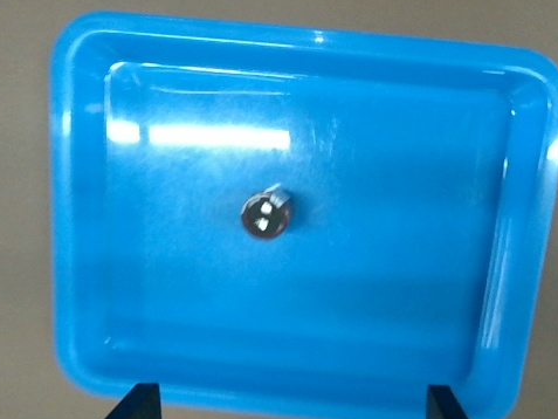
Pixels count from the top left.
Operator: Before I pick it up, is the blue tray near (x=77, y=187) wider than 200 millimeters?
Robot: Yes.
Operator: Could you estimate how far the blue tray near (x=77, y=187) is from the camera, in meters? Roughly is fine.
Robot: I'd estimate 0.31 meters.
